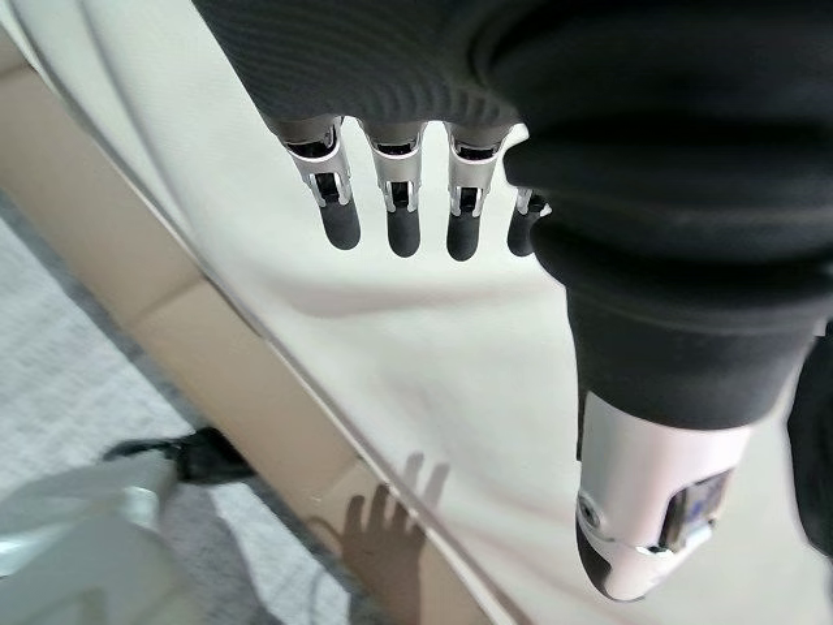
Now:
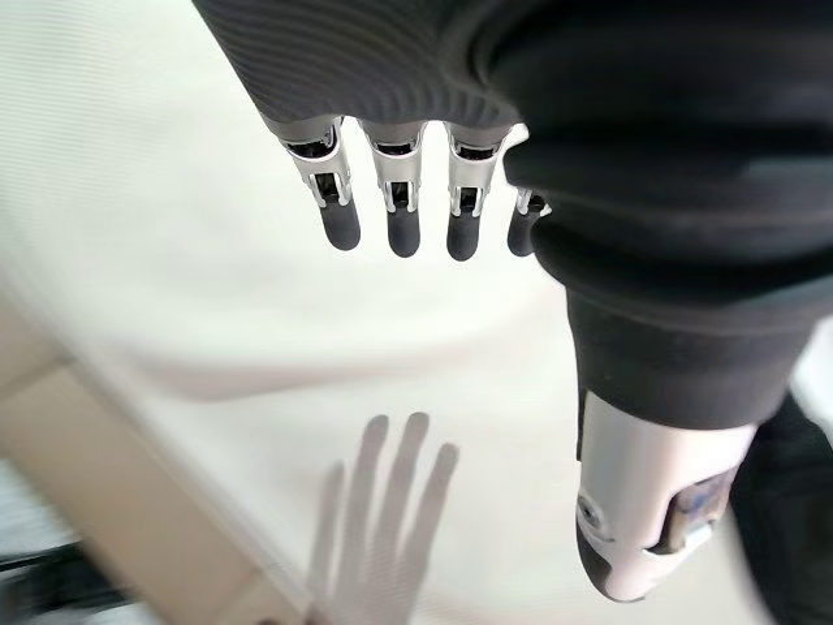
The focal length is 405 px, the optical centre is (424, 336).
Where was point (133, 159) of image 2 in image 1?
hidden
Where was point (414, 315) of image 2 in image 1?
hidden
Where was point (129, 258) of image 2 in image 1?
[259, 187]
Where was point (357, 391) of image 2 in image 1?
[459, 312]
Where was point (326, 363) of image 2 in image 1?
[431, 286]
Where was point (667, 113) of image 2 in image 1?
on the gripper
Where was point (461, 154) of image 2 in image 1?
on the gripper
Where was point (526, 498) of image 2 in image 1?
hidden
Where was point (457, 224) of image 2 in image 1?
on the gripper
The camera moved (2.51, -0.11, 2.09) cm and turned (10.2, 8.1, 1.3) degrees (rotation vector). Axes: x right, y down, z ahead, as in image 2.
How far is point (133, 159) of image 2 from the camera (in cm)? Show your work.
Match in image 1: hidden, so can't triangulate
Depth ≈ 22.4 cm
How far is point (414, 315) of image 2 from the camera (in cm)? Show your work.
Match in image 1: hidden, so can't triangulate
Depth ≈ 24.6 cm
